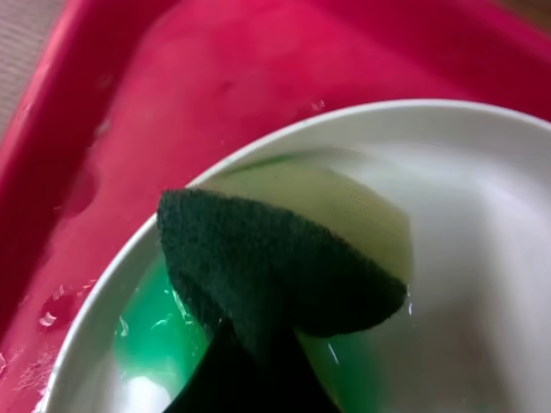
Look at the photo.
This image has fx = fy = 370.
Query: How far does the camera sit from the point at (127,172)?
Result: 10.0 centimeters.
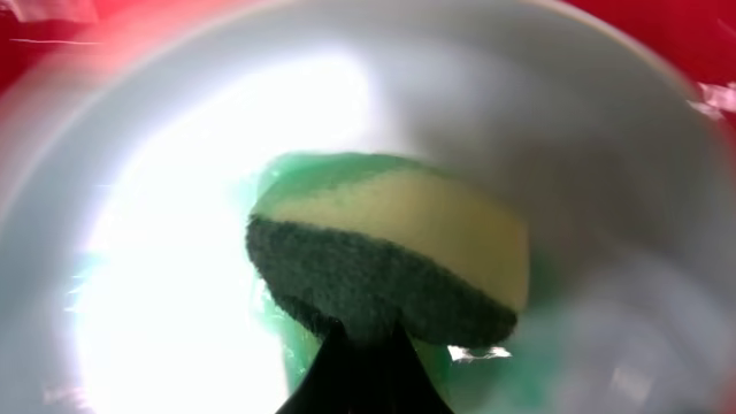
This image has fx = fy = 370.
Query: How far does the camera sit from the point at (200,188)?
Result: 8.5 centimeters.
